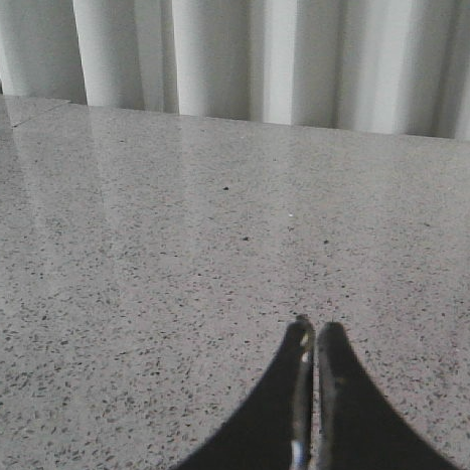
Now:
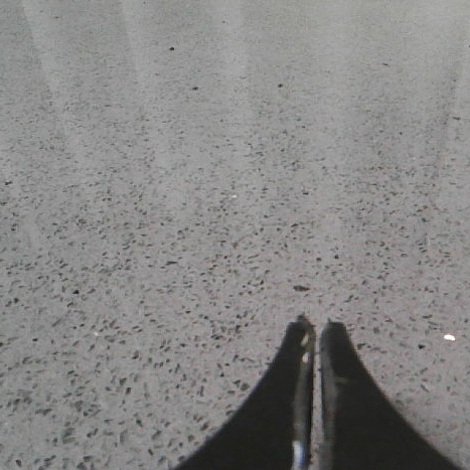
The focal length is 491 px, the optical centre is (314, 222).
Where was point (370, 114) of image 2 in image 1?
[413, 282]
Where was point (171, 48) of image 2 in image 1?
[225, 186]
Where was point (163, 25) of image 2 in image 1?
[219, 158]
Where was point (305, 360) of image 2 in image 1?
on the gripper
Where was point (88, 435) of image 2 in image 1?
out of view
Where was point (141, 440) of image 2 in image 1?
out of view
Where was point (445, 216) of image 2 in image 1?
out of view
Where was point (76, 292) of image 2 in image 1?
out of view
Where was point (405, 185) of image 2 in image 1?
[448, 380]
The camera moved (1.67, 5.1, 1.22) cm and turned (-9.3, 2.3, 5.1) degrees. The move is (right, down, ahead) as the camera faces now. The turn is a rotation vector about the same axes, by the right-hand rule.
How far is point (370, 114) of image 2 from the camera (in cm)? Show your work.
Same point in image 1: (413, 282)
Lens distortion: small
Without the rotation = (413, 282) rotated by (9.3, -2.3, -5.1) degrees = (394, 194)
Parallax in y = 194 - 114 = 80 px
Pixels from centre = 194 - 222 = -28 px
Depth = (focal length * move down - pixels from centre * move ahead) / parallax = (491 * 5.1 - (-28) * 1.22) / 80 = (2504.1 - (-34.16)) / 80 = 2538.26 / 80 = 31.7 cm
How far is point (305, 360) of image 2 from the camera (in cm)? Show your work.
Same point in image 1: it moves with the camera, so can't triangulate
Estimated depth ≈ 9.3 cm
